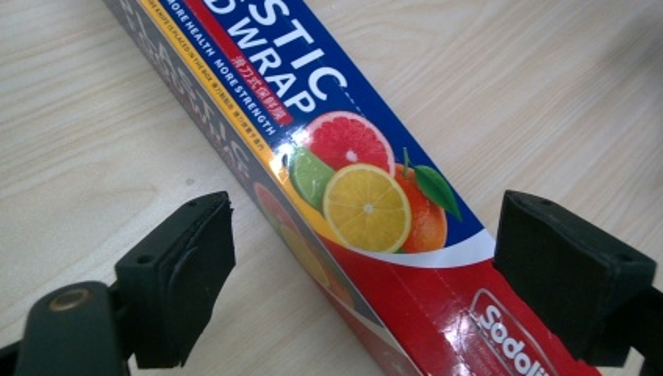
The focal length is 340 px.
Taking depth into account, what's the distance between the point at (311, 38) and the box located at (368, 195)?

2.4 inches

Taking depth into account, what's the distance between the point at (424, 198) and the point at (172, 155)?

4.3 inches

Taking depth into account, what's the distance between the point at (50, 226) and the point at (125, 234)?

1.1 inches

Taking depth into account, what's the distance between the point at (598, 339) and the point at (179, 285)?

3.2 inches

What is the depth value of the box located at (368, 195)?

4.5 inches

